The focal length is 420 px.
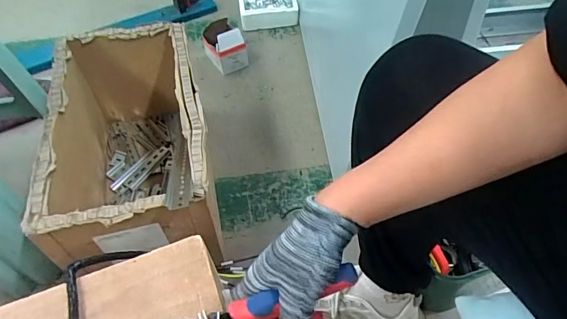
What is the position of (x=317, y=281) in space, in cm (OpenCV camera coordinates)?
(2.6, 9.6, 32.9)

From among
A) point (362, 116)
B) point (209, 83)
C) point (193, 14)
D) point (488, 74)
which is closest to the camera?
point (488, 74)

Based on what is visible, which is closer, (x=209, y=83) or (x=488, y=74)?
(x=488, y=74)

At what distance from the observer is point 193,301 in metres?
0.437

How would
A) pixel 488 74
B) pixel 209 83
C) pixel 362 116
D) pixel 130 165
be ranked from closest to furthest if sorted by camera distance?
pixel 488 74 → pixel 362 116 → pixel 130 165 → pixel 209 83

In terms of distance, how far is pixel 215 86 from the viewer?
1.081m

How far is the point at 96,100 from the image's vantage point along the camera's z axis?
3.026 feet

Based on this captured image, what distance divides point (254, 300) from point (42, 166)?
1.428ft

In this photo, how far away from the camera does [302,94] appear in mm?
1053

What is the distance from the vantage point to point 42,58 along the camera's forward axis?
1.129 meters

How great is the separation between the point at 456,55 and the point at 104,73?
72.1cm

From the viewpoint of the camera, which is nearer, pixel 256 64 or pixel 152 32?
pixel 152 32

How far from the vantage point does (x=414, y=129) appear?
0.351m

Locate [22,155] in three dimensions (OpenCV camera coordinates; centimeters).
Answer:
(-55.4, -0.9, 89.2)

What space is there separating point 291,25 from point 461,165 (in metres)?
0.991

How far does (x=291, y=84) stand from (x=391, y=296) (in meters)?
0.626

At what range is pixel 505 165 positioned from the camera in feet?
1.082

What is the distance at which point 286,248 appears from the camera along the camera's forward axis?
350 millimetres

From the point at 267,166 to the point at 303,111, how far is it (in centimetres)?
17.8

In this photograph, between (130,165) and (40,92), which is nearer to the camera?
(40,92)

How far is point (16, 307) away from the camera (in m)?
0.447

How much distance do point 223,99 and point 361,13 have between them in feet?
1.820

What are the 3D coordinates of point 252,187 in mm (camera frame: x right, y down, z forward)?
(-66, 61, 894)
